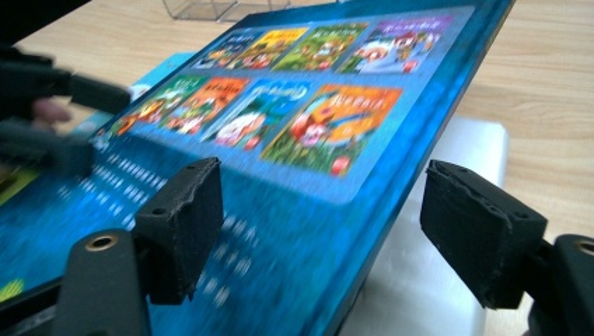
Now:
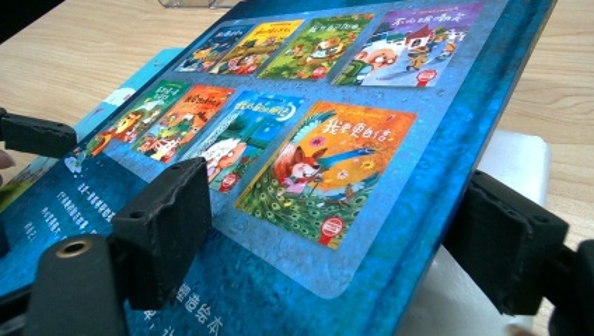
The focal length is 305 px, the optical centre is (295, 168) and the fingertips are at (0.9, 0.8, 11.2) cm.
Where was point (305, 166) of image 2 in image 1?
[317, 127]
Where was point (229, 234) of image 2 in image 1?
[256, 175]
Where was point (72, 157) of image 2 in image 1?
[97, 137]
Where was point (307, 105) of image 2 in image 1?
[316, 87]
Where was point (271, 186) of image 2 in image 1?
[289, 142]
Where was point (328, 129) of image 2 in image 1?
[334, 102]
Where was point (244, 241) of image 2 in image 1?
[270, 178]
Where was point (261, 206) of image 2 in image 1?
[282, 156]
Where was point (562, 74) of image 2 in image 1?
[522, 85]
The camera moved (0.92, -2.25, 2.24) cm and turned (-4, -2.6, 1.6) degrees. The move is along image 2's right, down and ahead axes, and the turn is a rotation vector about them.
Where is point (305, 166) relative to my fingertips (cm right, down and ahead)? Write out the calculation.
In image 1: (317, 127)
Lens distortion: small
Corrected for the turn = (317, 127) rotated by (4, 2.6, -1.6) degrees = (330, 104)
Disparity in y = 104 − 166 = -62 px
Pixels from centre = 104 − 168 = -64 px
Depth = (focal length × move down − pixels from centre × move ahead) / disparity = (305 × (-2.25) − (-64) × 2.24) / (-62) = (-686.25 − (-143.36)) / (-62) = -542.89 / (-62) = 8.8 cm
Right of the camera = (x − centre x) × depth / focal length = (305 − 295) × 8.8 / 305 = 0.3 cm
Down from the camera = (y − centre y) × depth / focal length = (166 − 168) × 8.8 / 305 = -0.1 cm
Offset = (right, down, depth) − fingertips = (0.3, -0.1, 8.8) − (0.9, 0.8, 11.2) = (-0.6, -0.9, -2.4) cm
Is that point where the fingertips would close? maybe
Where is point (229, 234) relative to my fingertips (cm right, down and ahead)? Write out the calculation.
In image 1: (256, 175)
Lens distortion: small
Corrected for the turn = (256, 175) rotated by (4, 2.6, -1.6) degrees = (270, 155)
Disparity in y = 155 − 234 = -79 px
Pixels from centre = 155 − 168 = -13 px
Depth = (focal length × move down − pixels from centre × move ahead) / disparity = (305 × (-2.25) − (-13) × 2.24) / (-79) = (-686.25 − (-29.12)) / (-79) = -657.13 / (-79) = 8.3 cm
Right of the camera = (x − centre x) × depth / focal length = (229 − 295) × 8.3 / 305 = -1.8 cm
Down from the camera = (y − centre y) × depth / focal length = (234 − 168) × 8.3 / 305 = 1.8 cm
Offset = (right, down, depth) − fingertips = (-1.8, 1.8, 8.3) − (0.9, 0.8, 11.2) = (-2.7, 1.0, -2.9) cm
Is that point where the fingertips would close? maybe
